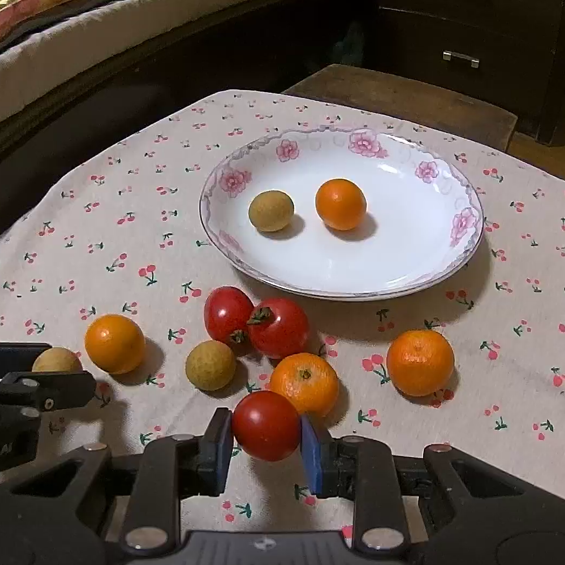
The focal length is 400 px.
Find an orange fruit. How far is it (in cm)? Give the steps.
Location: (420, 359)
Edge pixels: (420, 329), (420, 396)
Apparent size = 396 − 329 = 67 px
Actual size ≈ 3.2 cm
Distance = focal length × actual size ÷ apparent size = 400 × 3.2 ÷ 67 = 19.1 cm
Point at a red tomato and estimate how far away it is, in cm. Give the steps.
Location: (267, 429)
Edge pixels: (241, 400), (292, 451)
Apparent size = √((292 − 241)² + (451 − 400)²) = 72 px
Actual size ≈ 2.6 cm
Distance = focal length × actual size ÷ apparent size = 400 × 2.6 ÷ 72 = 14.4 cm
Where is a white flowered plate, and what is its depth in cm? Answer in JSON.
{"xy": [420, 229], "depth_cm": 25.2}
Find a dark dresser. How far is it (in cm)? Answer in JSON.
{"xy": [486, 25], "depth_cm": 62.5}
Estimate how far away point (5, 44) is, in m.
0.260
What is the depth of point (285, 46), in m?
0.620
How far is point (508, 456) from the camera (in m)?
0.168
